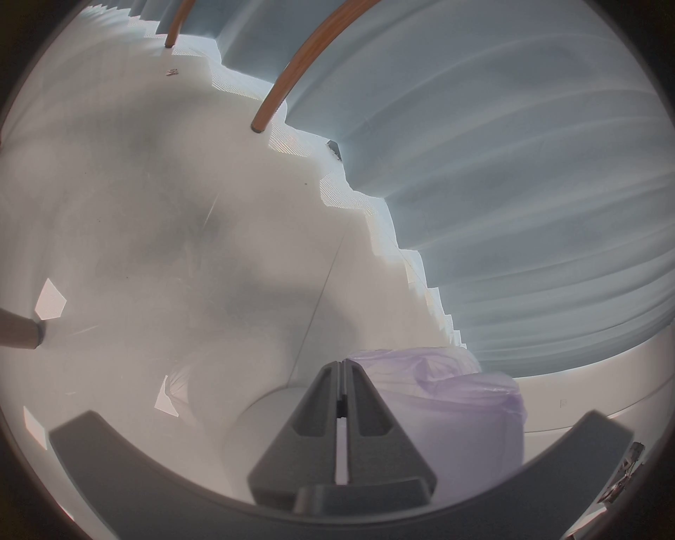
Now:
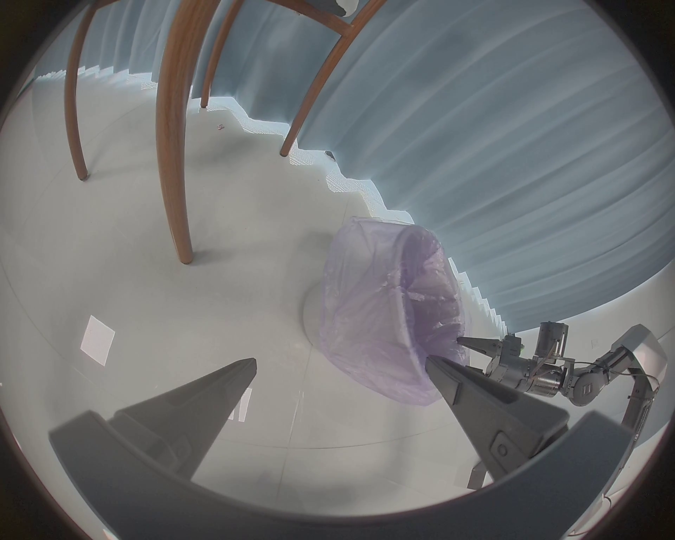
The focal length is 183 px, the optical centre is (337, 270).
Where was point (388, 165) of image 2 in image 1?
[418, 187]
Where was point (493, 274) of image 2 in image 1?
[489, 336]
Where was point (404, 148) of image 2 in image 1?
[452, 168]
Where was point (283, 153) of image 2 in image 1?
[256, 126]
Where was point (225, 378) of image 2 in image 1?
on the gripper
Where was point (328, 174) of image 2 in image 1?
[325, 178]
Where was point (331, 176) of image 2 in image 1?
[329, 182]
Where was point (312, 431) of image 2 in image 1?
out of view
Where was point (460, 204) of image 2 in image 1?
[488, 259]
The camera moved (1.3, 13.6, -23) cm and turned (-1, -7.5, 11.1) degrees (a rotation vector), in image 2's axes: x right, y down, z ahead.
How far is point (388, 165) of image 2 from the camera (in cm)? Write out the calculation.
Same point in image 1: (418, 187)
Lens distortion: too large to triangulate
Depth ≈ 58.1 cm
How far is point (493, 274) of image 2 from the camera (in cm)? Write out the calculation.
Same point in image 1: (489, 336)
Lens distortion: too large to triangulate
Depth ≈ 86.5 cm
